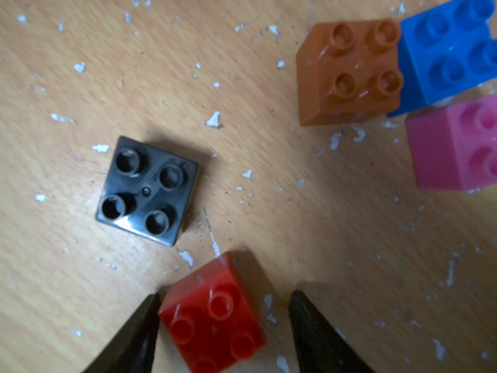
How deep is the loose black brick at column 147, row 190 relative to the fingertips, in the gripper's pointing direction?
Approx. 0.6cm.
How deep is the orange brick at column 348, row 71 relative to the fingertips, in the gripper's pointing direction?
Approx. 2.0cm.
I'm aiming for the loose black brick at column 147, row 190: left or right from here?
Left.
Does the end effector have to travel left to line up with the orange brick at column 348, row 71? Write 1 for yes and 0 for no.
0
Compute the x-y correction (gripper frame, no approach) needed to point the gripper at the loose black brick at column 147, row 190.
Left by 2.8cm, up by 5.1cm.
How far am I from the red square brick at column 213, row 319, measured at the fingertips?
Approx. 1.9cm.
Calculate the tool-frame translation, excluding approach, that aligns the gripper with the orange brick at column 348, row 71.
Right by 4.5cm, up by 8.8cm.
